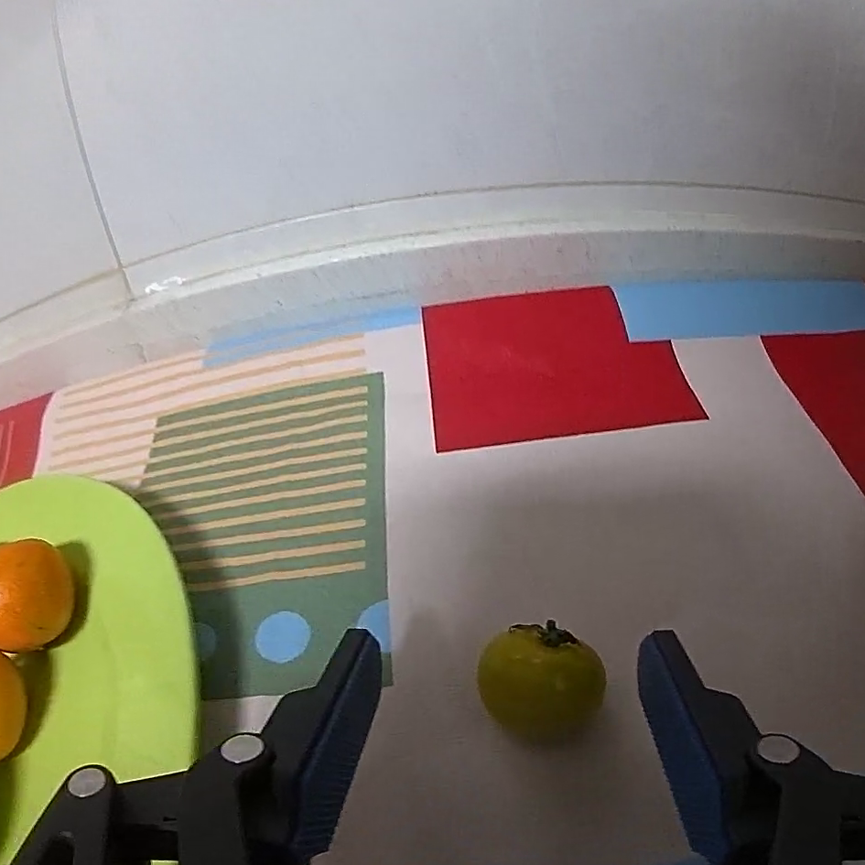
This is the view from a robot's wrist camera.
For the part of the plate at pixel column 150, row 609 to be deleted by the crop, which half of the frame should be trimmed off, right or left?
1: right 2: left
2: left
If each half of the frame held a separate inventory, which half's inventory, right or left, would contain the plate at pixel column 150, row 609?
1: right 2: left
2: left
